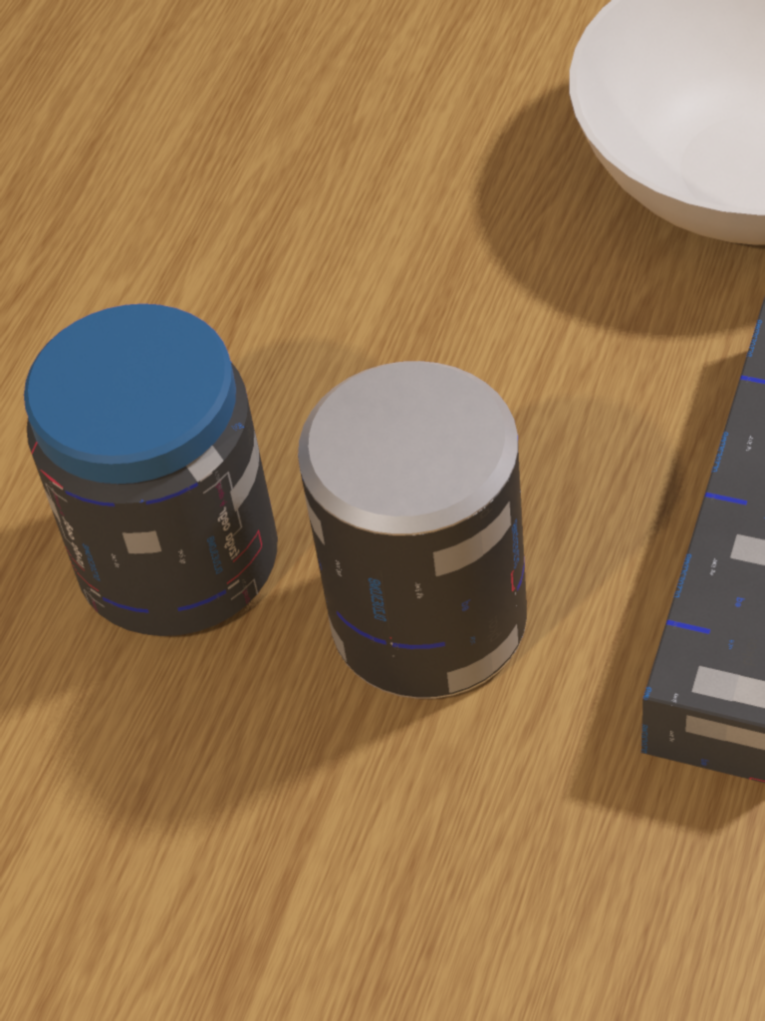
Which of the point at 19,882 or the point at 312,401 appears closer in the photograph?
the point at 19,882

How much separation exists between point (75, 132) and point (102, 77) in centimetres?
3.8

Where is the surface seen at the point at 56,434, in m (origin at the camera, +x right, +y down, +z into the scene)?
(-0.111, -0.026, 0.690)

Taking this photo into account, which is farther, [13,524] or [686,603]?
[13,524]

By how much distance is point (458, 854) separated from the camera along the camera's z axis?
703 mm

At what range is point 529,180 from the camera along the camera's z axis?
0.899 meters

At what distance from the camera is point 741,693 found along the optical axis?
0.687 metres

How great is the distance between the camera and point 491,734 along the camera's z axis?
2.396 feet

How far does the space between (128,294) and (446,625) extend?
0.259 meters

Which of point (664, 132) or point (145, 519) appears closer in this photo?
point (145, 519)

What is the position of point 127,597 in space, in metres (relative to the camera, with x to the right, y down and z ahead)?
(-0.094, 0.032, 0.744)

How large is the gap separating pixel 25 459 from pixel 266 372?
0.106m

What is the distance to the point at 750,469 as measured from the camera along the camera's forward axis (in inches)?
29.29

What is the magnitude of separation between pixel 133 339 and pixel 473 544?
144mm

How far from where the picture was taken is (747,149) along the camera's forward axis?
35.15 inches

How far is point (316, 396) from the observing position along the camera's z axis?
2.736 ft

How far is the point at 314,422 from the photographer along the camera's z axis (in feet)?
2.238
